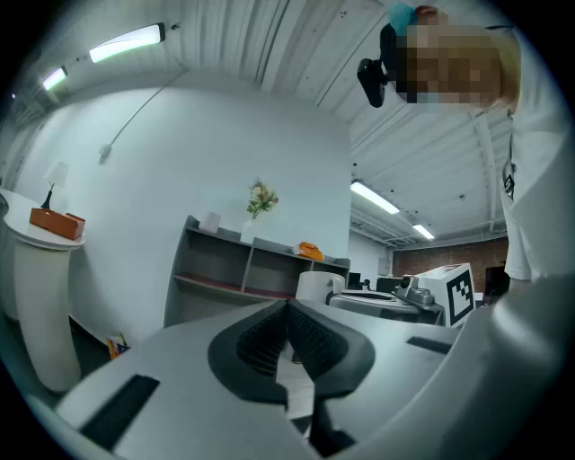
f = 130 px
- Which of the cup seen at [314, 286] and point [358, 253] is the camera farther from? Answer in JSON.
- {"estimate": "point [358, 253]"}
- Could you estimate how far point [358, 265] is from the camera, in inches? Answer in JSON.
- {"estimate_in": 130.9}
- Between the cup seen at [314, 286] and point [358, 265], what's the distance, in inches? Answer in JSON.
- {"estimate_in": 148.0}
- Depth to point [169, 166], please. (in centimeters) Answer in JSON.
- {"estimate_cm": 67.2}
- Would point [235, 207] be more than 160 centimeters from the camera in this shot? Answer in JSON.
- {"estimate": false}
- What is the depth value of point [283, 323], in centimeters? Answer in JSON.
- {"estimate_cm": 9.8}
